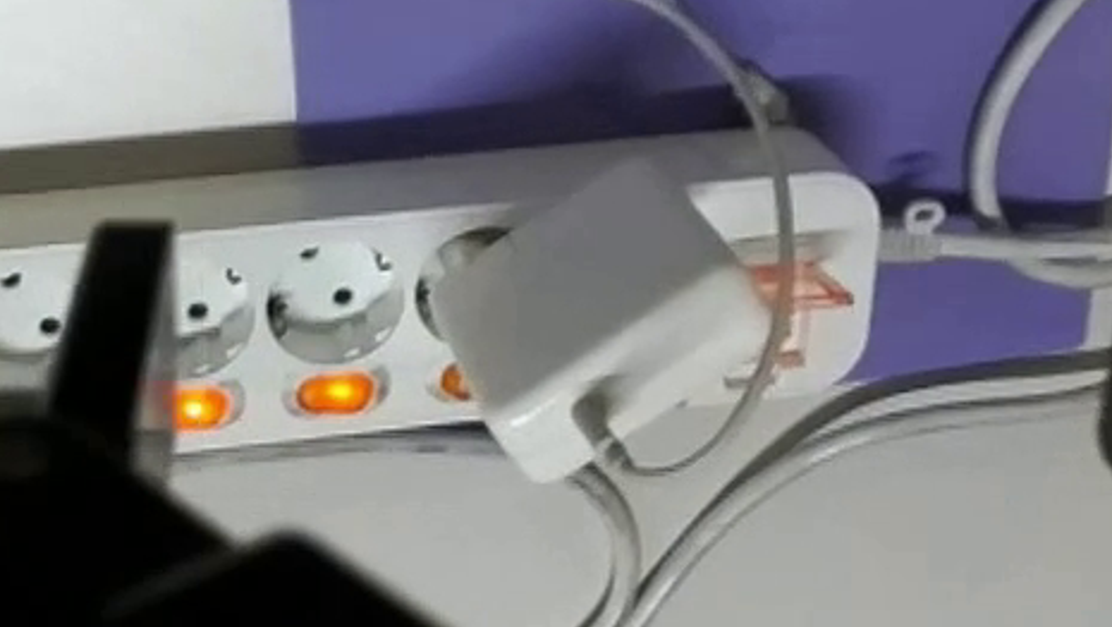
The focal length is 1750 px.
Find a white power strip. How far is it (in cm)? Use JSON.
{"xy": [321, 245], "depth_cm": 49.1}
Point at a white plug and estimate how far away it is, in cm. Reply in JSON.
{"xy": [608, 317], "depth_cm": 42.4}
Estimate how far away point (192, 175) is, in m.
0.51
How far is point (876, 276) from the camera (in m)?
0.56
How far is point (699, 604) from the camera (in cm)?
60.9
